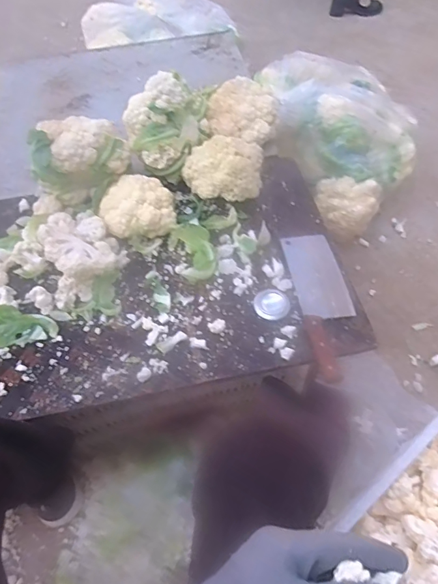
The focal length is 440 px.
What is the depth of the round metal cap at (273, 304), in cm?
77.1
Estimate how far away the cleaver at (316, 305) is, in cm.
76.9
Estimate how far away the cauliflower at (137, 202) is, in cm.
85.1
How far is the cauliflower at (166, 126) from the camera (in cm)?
87.8
